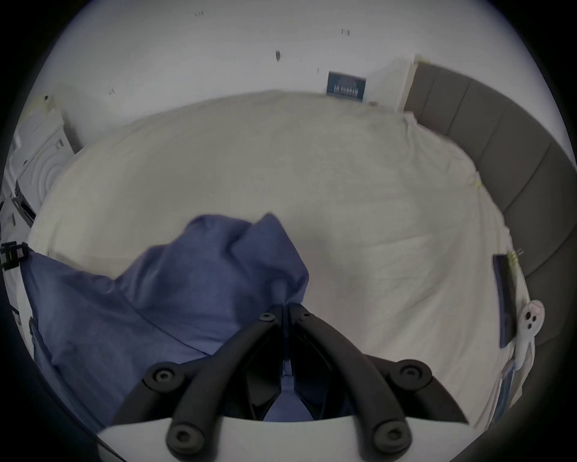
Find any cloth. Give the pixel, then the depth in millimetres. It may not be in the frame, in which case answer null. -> (200, 281), 134 mm
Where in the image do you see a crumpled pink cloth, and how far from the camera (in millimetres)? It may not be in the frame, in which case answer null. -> null
